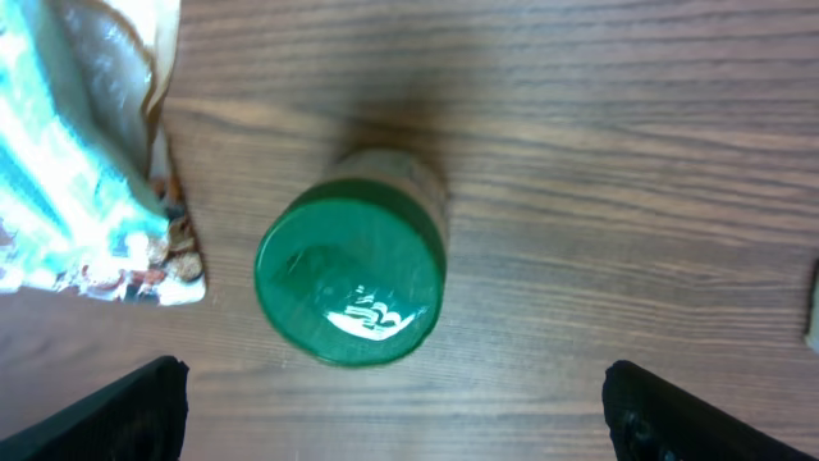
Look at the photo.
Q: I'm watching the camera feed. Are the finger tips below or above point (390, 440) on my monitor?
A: In the frame, the finger tips are above point (390, 440).
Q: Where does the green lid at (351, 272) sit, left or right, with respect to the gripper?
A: Looks like left.
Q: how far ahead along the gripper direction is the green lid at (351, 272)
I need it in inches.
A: About 1.8 inches.
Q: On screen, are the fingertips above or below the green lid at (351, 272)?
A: In the shot, the fingertips are below the green lid at (351, 272).
